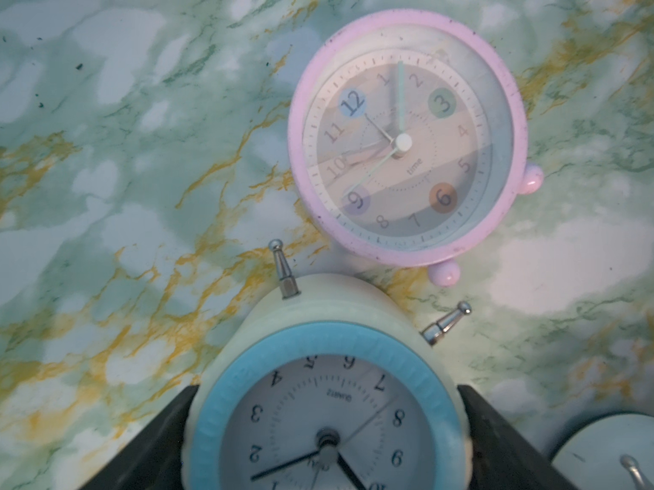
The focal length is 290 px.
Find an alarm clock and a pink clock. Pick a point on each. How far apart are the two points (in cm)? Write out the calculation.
Alarm clock: at (327, 420), depth ≈ 8.5 cm
Pink clock: at (412, 171), depth ≈ 11.1 cm
Gap across the image ≈ 8.2 cm
Depth gap = 11.1 - 8.5 = 2.6 cm
Straight-line distance = sqrt(gap across the image^2 + depth gap^2) = sqrt(8.2^2 + 2.6^2) = 8.6 cm
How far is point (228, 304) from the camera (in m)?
0.13
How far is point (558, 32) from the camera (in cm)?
13.6
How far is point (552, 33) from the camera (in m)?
0.14
